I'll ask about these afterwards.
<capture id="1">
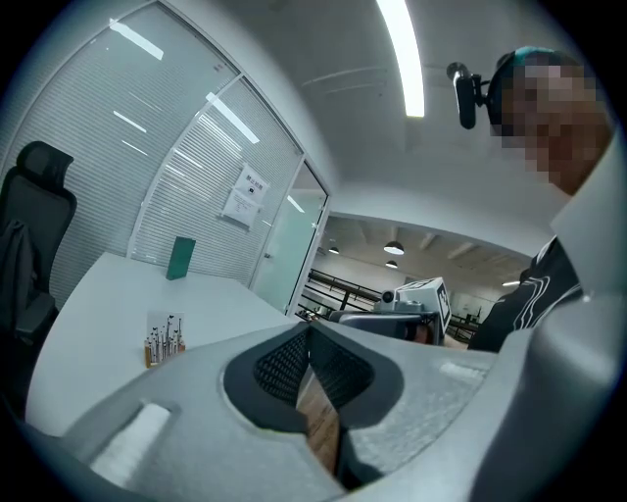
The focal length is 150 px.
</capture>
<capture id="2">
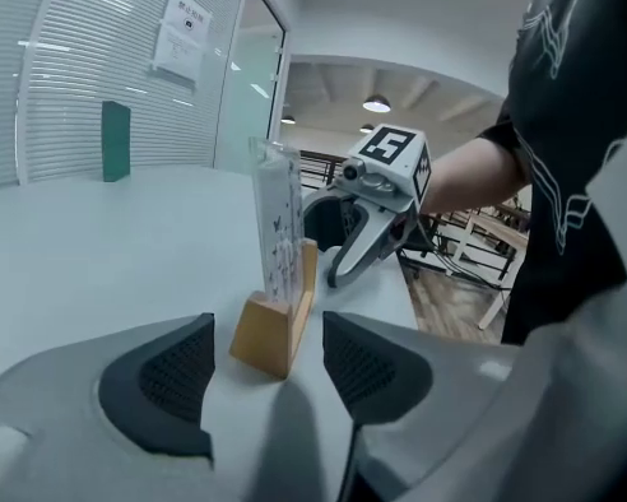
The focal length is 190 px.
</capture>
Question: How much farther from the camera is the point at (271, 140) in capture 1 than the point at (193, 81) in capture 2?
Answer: 0.59 m

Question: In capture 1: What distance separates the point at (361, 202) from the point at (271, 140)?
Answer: 1.64 m

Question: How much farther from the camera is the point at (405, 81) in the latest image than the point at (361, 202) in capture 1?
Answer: 0.77 m

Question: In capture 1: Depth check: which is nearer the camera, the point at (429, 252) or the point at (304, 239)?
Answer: The point at (304, 239)

